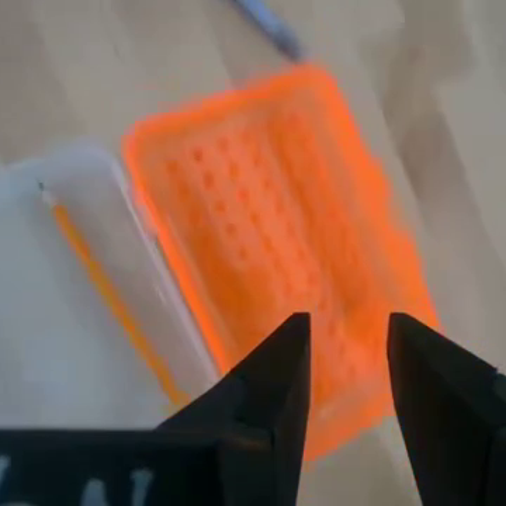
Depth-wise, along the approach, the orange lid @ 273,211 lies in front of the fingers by 190 mm.
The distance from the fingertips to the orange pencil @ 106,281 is 207 mm.
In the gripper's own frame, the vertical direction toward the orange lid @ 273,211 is down.
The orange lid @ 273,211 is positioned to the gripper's left.
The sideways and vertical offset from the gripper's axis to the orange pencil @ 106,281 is 134 mm left and 55 mm down.
